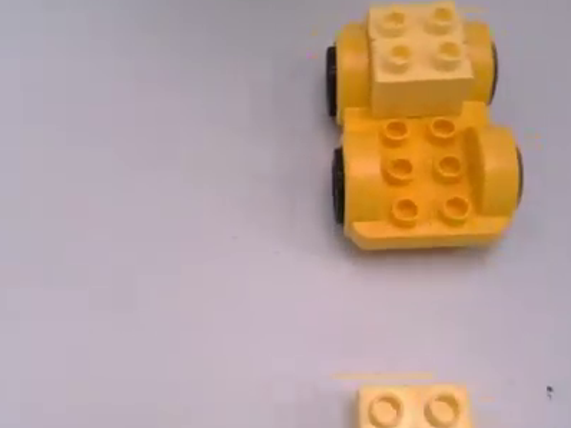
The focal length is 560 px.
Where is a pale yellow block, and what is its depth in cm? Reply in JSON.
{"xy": [422, 72], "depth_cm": 18.6}
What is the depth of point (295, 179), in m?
0.22
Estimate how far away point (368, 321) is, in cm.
19.3
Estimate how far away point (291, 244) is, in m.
0.21
